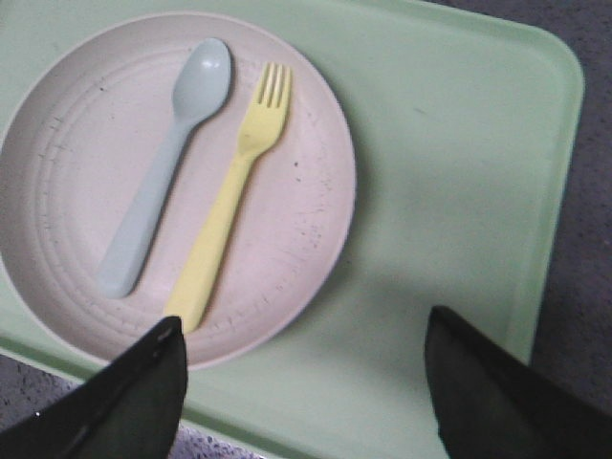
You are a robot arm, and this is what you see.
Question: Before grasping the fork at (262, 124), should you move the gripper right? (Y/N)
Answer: N

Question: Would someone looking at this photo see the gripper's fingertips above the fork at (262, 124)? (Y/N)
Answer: N

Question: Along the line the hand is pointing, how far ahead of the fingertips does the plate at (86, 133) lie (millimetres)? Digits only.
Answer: 185

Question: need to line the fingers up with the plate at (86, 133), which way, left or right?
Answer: left

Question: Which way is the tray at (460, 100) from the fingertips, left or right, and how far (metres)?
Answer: right 0.088

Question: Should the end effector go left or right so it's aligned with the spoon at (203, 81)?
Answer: left

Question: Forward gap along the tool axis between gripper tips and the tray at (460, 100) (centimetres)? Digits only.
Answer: 18.7

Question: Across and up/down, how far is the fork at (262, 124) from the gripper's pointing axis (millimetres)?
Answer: left 28, then up 26

